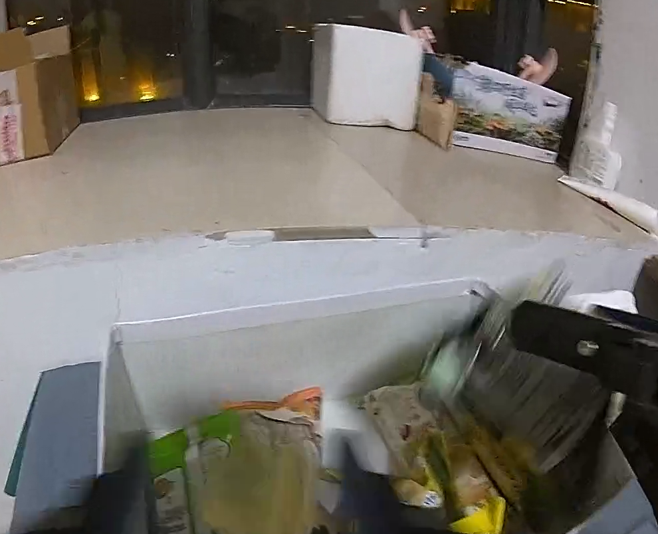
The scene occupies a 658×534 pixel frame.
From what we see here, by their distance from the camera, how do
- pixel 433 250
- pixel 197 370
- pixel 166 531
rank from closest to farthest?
1. pixel 166 531
2. pixel 197 370
3. pixel 433 250

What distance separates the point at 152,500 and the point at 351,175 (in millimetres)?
388

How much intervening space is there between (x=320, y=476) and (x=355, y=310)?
0.384 ft

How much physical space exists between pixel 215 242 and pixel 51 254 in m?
0.14

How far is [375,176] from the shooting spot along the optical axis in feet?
1.56

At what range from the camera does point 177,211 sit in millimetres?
346

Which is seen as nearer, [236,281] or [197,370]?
[197,370]

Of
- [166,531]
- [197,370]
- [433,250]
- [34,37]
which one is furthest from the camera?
[34,37]

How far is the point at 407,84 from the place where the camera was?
0.66 metres

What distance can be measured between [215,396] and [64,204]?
257 mm

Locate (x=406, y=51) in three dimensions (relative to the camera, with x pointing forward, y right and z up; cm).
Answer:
(62.8, 14.8, 37.1)

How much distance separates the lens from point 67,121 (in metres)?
0.57

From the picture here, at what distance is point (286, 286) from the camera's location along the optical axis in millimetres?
361

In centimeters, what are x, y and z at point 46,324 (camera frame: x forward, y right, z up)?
(30.1, -25.1, -4.5)

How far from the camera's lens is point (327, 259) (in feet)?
1.17

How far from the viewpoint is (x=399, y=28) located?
2.559 ft

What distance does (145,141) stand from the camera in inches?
21.28

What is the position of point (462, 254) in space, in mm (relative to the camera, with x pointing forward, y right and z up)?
(403, 136, 16)

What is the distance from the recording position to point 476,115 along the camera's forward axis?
657 millimetres

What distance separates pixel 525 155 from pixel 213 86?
0.63m

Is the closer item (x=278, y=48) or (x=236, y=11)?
(x=236, y=11)

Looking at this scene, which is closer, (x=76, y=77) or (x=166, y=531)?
(x=166, y=531)

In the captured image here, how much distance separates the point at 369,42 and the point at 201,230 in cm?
48.6
